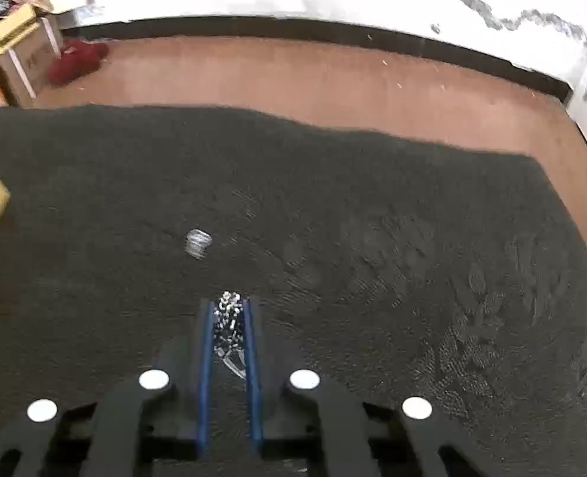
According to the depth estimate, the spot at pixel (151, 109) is 38.9 cm from the camera.
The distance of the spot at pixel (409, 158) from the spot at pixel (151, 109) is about 30.1 cm.
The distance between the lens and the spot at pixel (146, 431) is 6.2 cm.
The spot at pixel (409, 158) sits 35.9 cm from the camera.
